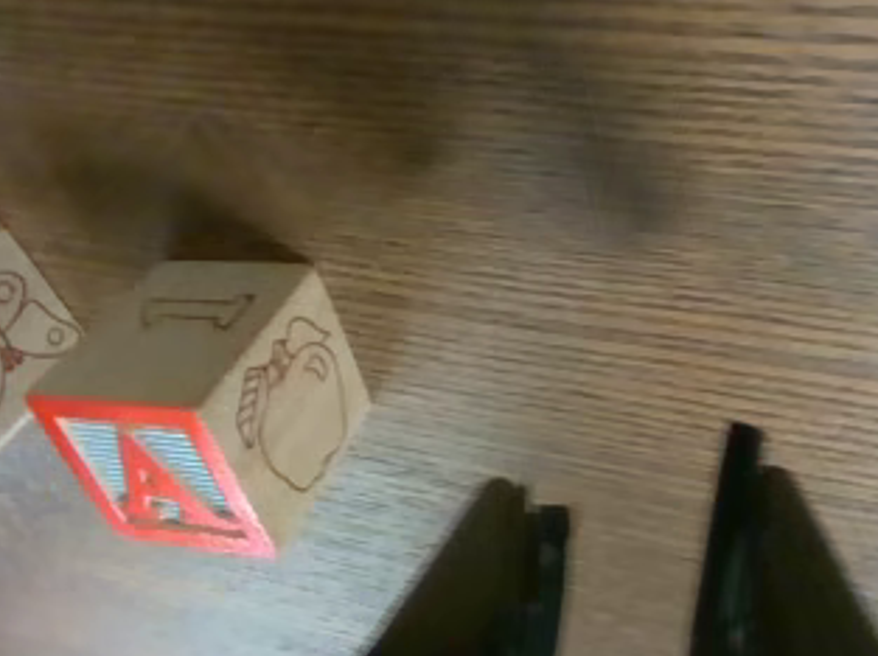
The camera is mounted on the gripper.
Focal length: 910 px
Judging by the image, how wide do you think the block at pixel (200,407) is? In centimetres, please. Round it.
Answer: 4
